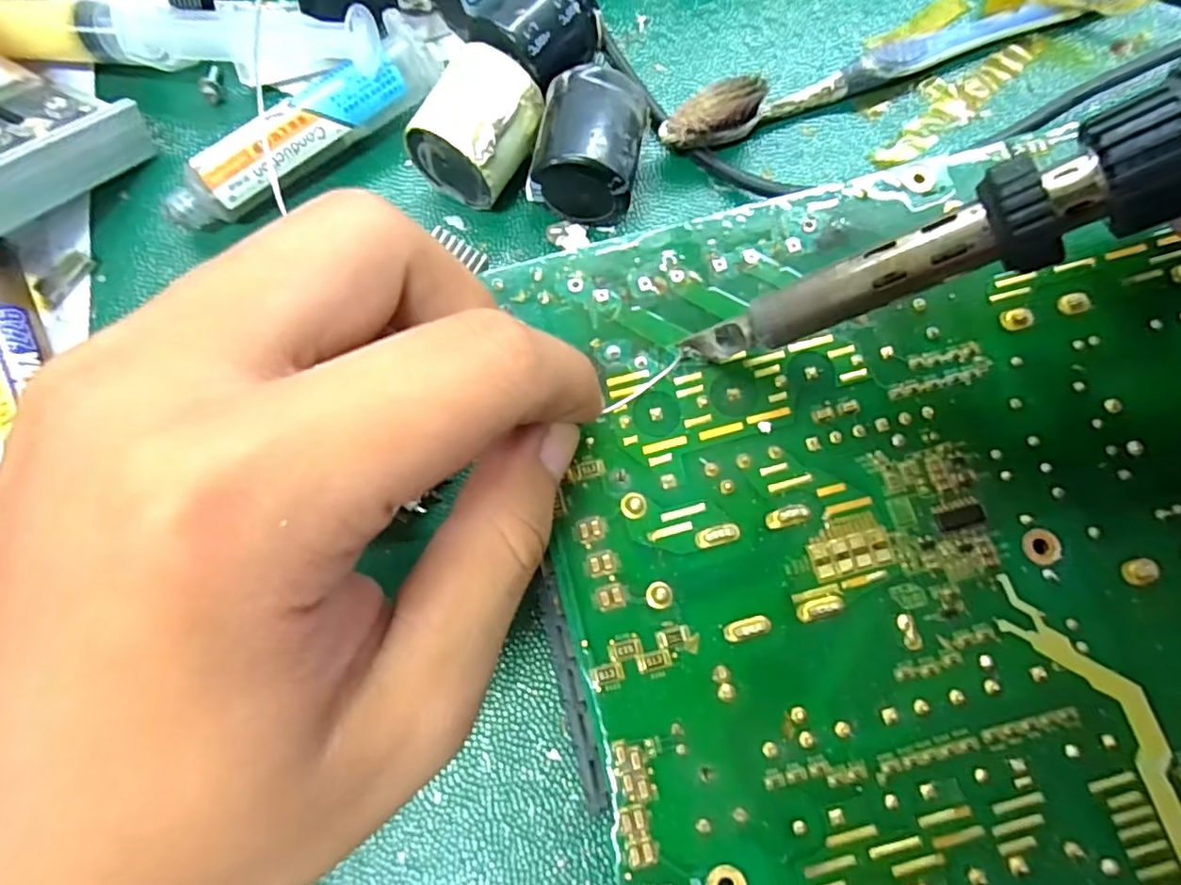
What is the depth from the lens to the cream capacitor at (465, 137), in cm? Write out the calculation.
Edges: (518, 62), (435, 187)
True size across the line of sight ≈ 4.4 cm
Size in pixels = √((518 − 435)² + (187 − 62)²) = 150 px
Focal length ≈ 600 px
Depth = focal length × true size / size in pixels = 600 × 4.4 / 150 = 17.6 cm
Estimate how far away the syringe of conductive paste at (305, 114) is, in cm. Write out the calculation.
Edges: (168, 218), (441, 24)
True size across the line of sight ≈ 9.8 cm
Size in pixels = √((441 − 168)² + (218 − 24)²) = 335 px
Depth = focal length × true size / size in pixels = 600 × 9.8 / 335 = 17.6 cm
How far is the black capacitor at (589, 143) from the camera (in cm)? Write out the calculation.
Edges: (607, 65), (570, 221)
True size across the line of sight ≈ 4.7 cm
Size in pixels = √((607 − 570)² + (221 − 65)²) = 160 px
Depth = focal length × true size / size in pixels = 600 × 4.7 / 160 = 17.6 cm
